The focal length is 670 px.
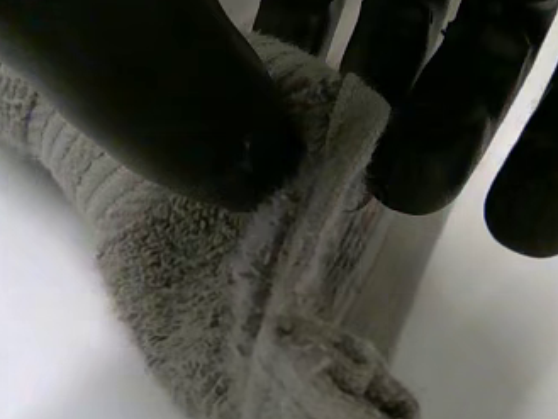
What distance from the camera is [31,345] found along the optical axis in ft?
0.486

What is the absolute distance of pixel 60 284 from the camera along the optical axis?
15.9 cm

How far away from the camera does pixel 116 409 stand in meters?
0.142

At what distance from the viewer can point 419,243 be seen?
20.3 cm

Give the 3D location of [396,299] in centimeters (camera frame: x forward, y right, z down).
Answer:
(18.5, 3.3, 2.5)

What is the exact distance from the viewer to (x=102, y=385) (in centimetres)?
14.5

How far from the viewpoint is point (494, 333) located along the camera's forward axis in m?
0.183

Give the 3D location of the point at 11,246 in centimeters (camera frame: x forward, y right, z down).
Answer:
(16.3, -6.3, 0.9)

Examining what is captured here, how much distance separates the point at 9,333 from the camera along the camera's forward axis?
149 mm

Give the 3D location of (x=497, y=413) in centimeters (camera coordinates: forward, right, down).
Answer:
(16.3, 5.6, 5.2)

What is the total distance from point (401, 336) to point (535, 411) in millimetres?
39

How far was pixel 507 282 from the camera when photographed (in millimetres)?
200

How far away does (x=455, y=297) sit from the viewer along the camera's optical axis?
190 millimetres

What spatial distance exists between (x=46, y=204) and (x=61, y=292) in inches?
1.04
